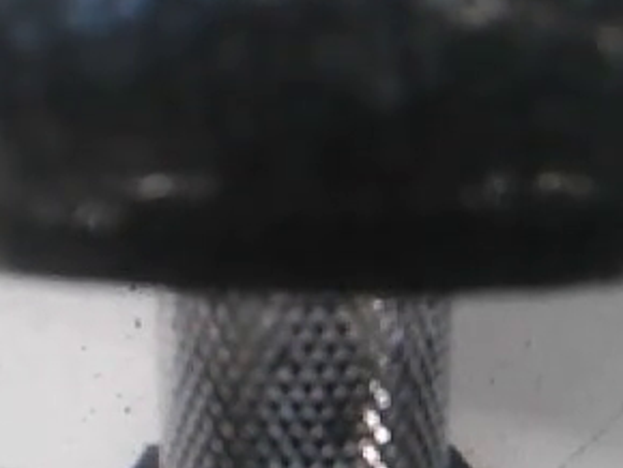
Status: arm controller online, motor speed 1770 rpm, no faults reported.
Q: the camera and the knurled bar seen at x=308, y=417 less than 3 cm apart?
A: no
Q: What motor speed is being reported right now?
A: 1770 rpm
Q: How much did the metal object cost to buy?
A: Can't tell from the photo.
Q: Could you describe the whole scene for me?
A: A large, dark, glossy shape fills the upper part of the view and is quite blurry. Below it is a silvery metal cylinder with a textured, crosshatched surface, set against a pale background with a few small dark specks.
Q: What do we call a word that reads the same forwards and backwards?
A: It is called a palindrome.
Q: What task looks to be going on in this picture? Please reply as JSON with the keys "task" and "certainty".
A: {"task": "possibly approaching or handling a textured metal object, though no clear action is visible", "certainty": "low"}
